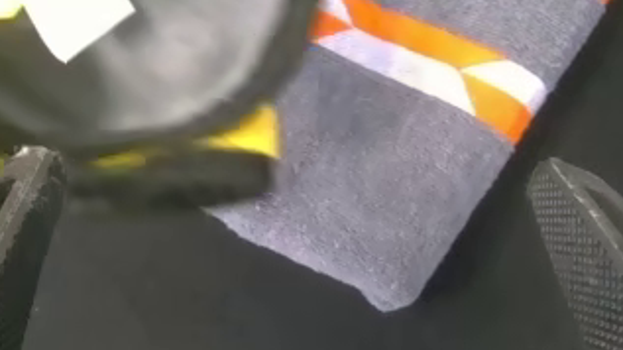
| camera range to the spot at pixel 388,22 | 0.336 meters. |
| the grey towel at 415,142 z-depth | 0.320 meters. |
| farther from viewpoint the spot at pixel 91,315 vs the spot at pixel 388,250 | The spot at pixel 91,315. |
